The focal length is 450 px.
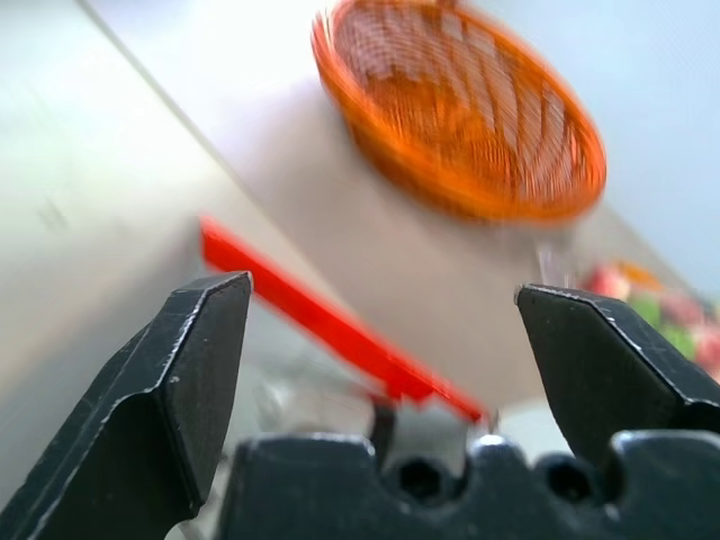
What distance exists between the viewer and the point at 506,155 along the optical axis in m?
0.419

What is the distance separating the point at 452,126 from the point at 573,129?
0.115 meters

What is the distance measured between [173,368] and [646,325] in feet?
0.238

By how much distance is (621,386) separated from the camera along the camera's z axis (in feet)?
0.221

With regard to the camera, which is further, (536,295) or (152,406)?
(536,295)

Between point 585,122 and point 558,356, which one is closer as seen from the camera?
point 558,356

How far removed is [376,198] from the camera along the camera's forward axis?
311 mm

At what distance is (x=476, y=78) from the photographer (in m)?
0.426

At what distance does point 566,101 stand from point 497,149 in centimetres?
7.6

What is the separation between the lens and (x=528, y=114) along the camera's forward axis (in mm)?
426

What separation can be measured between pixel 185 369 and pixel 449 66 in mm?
431

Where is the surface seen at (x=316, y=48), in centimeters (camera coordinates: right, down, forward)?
(-2.5, -14.6, 28.7)

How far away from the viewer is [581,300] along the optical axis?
7.9cm

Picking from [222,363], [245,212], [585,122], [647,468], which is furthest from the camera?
[585,122]

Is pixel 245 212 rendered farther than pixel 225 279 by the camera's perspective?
Yes

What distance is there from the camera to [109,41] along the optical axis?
276mm

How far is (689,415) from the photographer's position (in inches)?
2.28

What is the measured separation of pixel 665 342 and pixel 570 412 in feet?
0.072

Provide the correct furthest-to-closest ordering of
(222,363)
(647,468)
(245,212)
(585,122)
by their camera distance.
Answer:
(585,122), (245,212), (222,363), (647,468)

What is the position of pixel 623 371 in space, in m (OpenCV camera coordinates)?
(0.041, 0.015, 0.067)

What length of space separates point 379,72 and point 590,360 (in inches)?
14.60

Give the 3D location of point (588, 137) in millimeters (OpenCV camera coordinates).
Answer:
(218, -126, 409)

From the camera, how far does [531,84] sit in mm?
419
